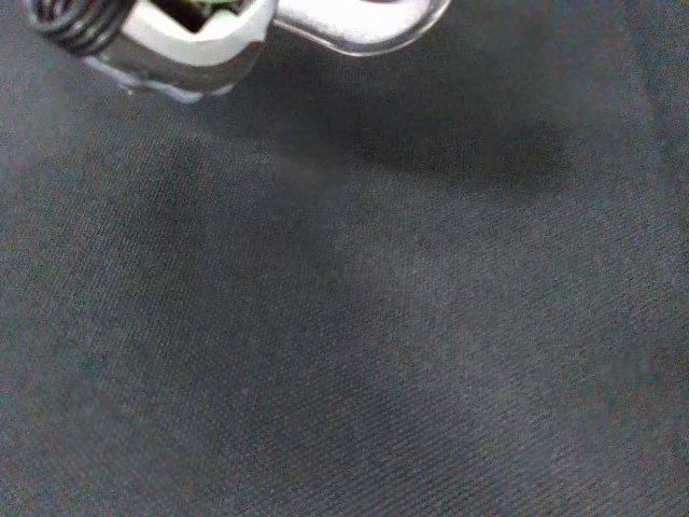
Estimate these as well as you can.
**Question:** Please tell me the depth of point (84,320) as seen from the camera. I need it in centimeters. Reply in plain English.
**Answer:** It's 10.7 centimetres away.

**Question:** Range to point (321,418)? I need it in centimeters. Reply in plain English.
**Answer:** The camera is 10.0 centimetres from point (321,418).

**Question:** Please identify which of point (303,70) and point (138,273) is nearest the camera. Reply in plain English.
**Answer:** Point (138,273) is closest.

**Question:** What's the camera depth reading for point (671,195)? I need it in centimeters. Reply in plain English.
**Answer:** Somewhere near 13.0 centimetres.

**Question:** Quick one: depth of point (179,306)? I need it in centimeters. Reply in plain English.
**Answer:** Its depth is about 11.0 centimetres.

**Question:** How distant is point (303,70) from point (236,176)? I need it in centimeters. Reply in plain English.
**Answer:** I get 3.4 centimetres.

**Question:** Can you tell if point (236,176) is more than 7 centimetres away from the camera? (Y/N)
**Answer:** Y

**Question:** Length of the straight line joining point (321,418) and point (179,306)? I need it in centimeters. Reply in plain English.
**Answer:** Close to 3.1 centimetres.

